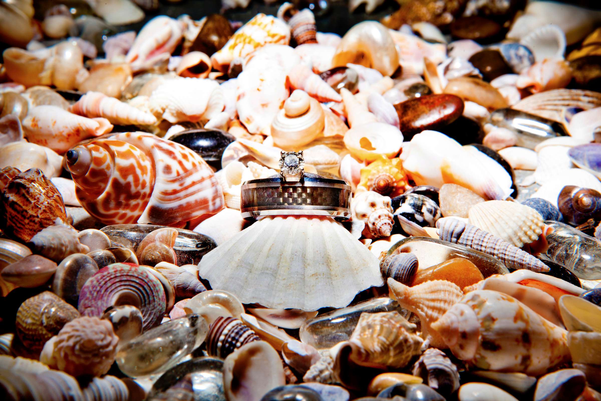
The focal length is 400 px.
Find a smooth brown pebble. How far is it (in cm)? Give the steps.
Position in the image: (451, 273)
Edges: (413, 276), (481, 272)
Size in the image = √((481 − 413)² + (276 − 272)²) = 68 px
Real size ≈ 1.3 cm
Depth = focal length × real size ÷ size in the image = 400 × 1.3 ÷ 68 = 7.6 cm
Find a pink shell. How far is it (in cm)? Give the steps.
Position in the image: (126, 284)
Edges: (82, 288), (164, 297)
Size in the image = √((164 − 82)² + (297 − 288)²) = 82 px
Real size ≈ 1.4 cm
Depth = focal length × real size ÷ size in the image = 400 × 1.4 ÷ 82 = 6.8 cm
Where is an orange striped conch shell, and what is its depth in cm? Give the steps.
Position in the image: (143, 180)
Edges: (67, 167), (222, 193)
Size in the image = √((222 − 67)² + (193 − 167)²) = 157 px
Real size ≈ 3.6 cm
Depth = focal length × real size ÷ size in the image = 400 × 3.6 ÷ 157 = 9.2 cm
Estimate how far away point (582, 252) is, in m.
0.088
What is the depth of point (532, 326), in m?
0.060
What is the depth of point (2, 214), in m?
0.077
